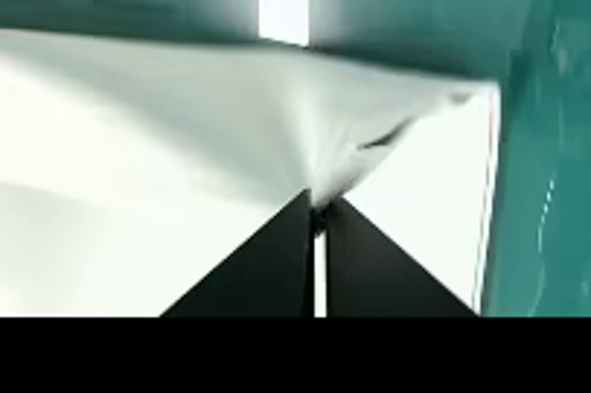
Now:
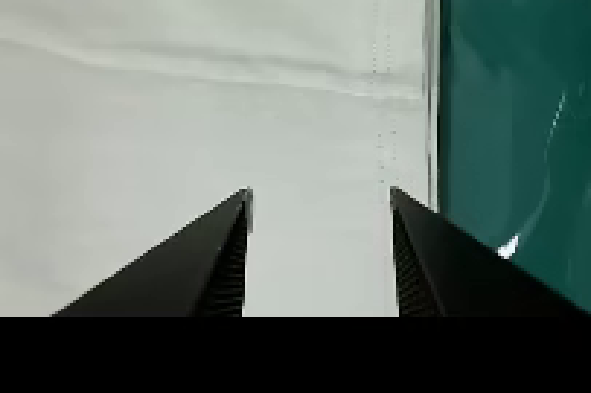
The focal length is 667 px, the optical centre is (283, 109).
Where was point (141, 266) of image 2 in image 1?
on the gripper
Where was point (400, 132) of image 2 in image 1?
out of view
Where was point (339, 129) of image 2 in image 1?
out of view
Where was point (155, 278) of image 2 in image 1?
on the gripper
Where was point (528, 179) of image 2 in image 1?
out of view
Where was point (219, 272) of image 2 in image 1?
on the gripper
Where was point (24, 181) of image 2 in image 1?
out of view
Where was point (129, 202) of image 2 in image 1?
out of view
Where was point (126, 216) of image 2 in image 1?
out of view
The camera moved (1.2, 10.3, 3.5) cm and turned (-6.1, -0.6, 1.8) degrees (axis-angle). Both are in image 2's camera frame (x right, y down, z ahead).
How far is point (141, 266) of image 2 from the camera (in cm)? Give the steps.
Match in image 1: it moves with the camera, so can't triangulate
Depth ≈ 11.9 cm
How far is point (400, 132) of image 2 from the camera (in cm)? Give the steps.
Match in image 1: out of view, so can't triangulate
Depth ≈ 29.2 cm
